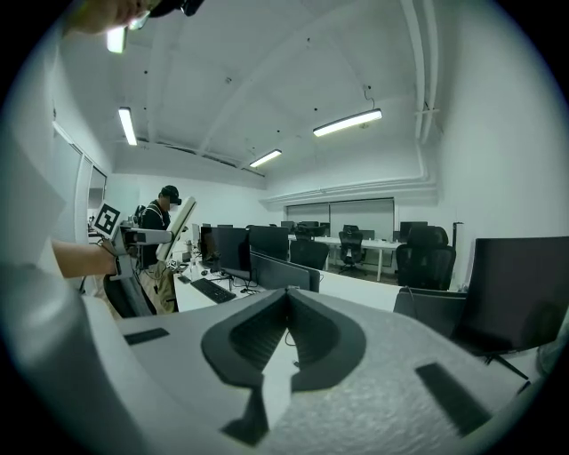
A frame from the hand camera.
Using depth, how far is the point at (260, 159) from the case seen at (182, 226), in meters?
Answer:
About 3.57 meters.
Calculate the distance from the point at (218, 185) to the point at (236, 187). Answer in meters.
Answer:
About 0.67 meters.
How far away does the case seen at (182, 226) sit from the point where this was shot, in meters?
Answer:
About 0.27 meters.
In terms of depth, which comes first from the camera: the point at (271, 265) or the point at (331, 250)?
Answer:
The point at (271, 265).
So how far is the point at (271, 265) from the point at (315, 139), in meters?
Answer:
About 3.52 meters.
Checking: how far is the point at (377, 167) from the point at (331, 250), in meters?
Answer:
About 2.54 meters.
